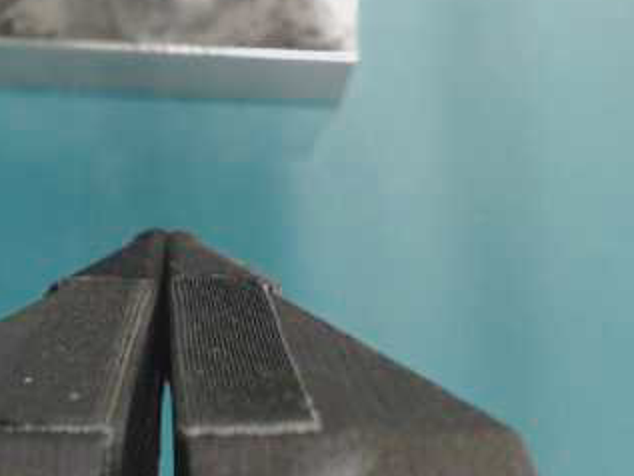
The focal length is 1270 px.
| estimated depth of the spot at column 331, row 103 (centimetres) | 30.2 |
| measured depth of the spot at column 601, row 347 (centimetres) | 28.8 |
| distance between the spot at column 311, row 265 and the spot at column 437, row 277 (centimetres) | 2.8 |
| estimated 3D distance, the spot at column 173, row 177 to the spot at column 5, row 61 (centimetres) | 4.6 |
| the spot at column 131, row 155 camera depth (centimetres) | 29.1 |
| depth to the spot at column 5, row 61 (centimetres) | 28.1 |
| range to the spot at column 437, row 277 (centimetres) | 28.9 |
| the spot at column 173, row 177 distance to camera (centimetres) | 29.0 |
